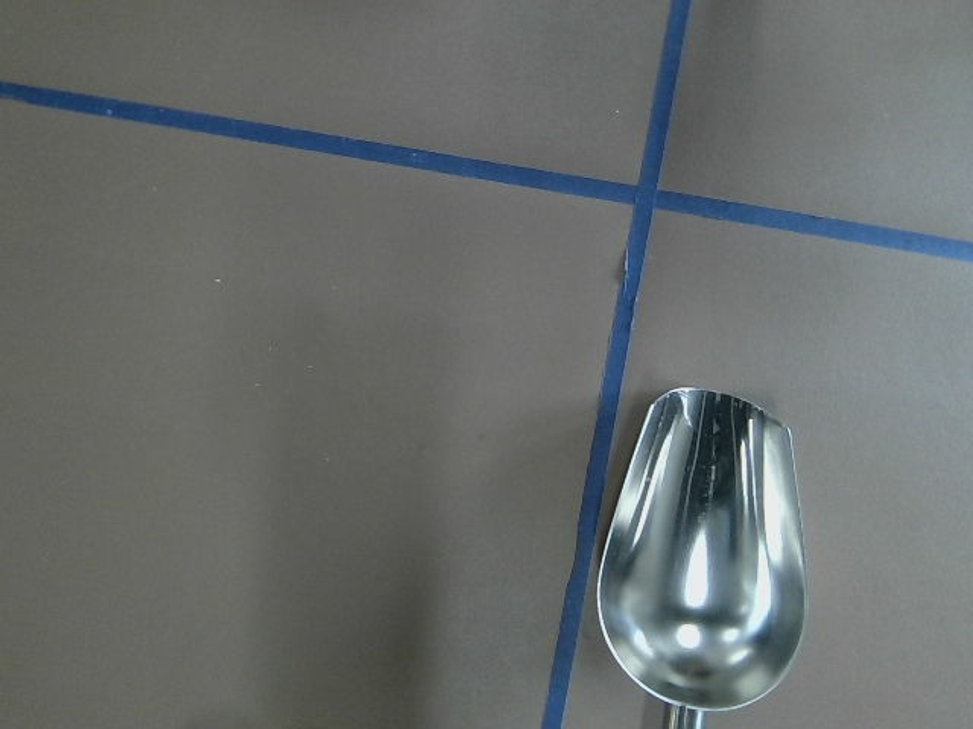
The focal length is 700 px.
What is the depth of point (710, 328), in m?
0.365
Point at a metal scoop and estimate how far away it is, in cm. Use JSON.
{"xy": [700, 555], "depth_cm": 34.7}
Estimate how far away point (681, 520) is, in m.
0.349
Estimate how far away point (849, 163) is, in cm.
36.3
